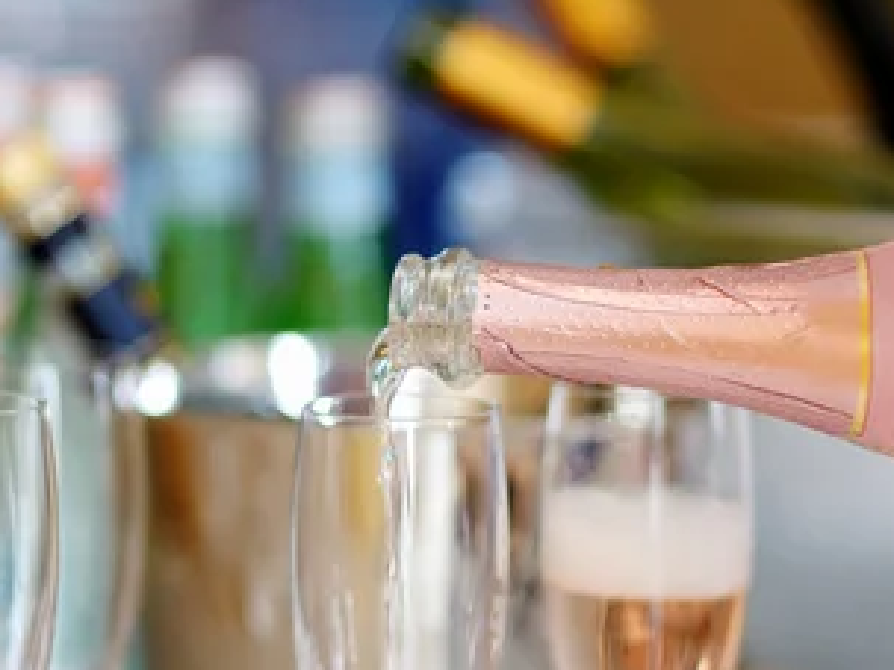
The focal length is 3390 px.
(1) How long do you think the bottle neck @ column 650, row 329 is? No need to be exact.
Solution: Approx. 0.11 m
(2) Guess how far the champagne bottle @ column 644, row 134 is from the lens. No need to be exact.
Solution: Approx. 1.14 m
(3) What is the distance between the camera and the bottle neck @ column 650, row 329? No need to be exact.
Solution: Approx. 0.75 m
